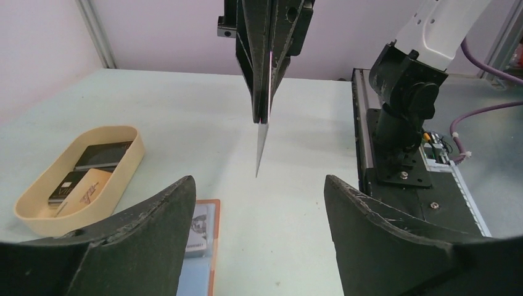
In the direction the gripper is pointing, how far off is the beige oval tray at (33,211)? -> About 0.071 metres, forward only.
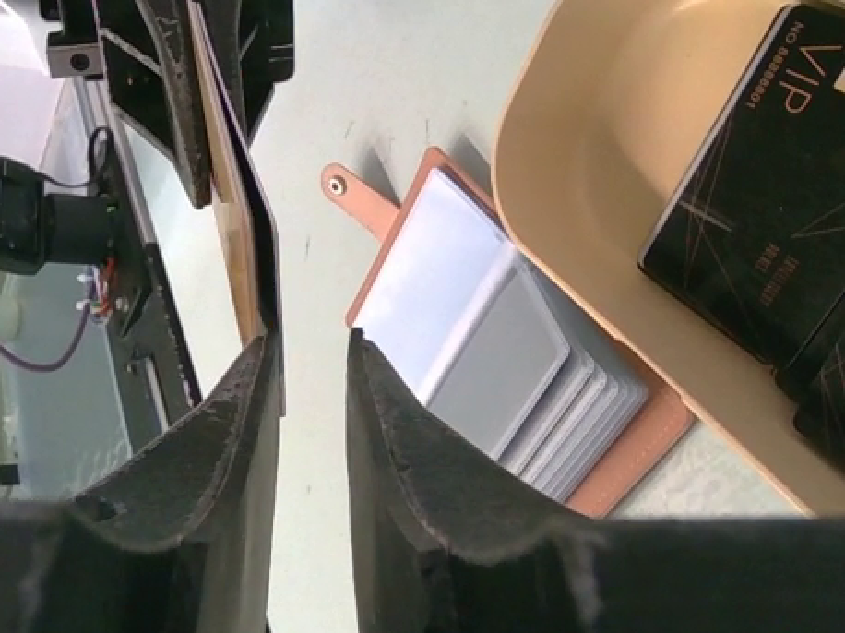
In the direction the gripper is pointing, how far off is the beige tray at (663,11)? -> About 0.143 metres, forward only.
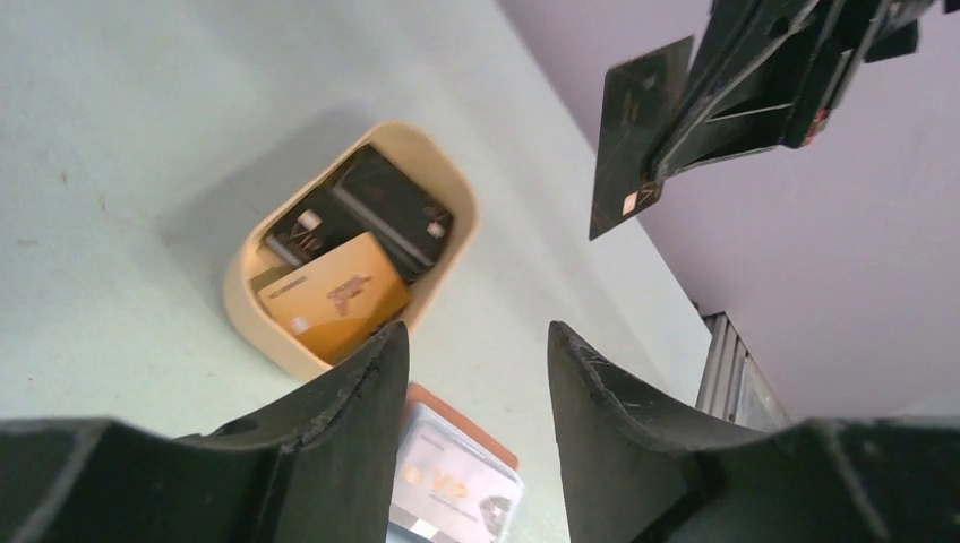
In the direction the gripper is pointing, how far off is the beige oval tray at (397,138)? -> About 0.218 metres, forward only.
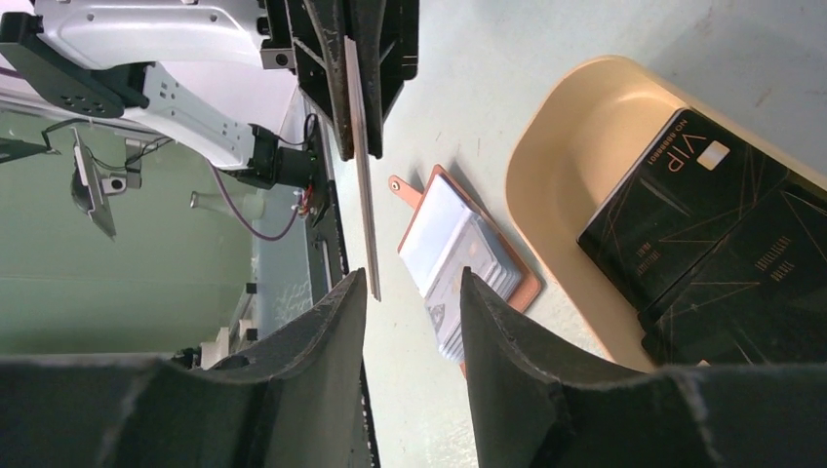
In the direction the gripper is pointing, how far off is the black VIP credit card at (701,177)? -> About 0.056 metres, forward only.
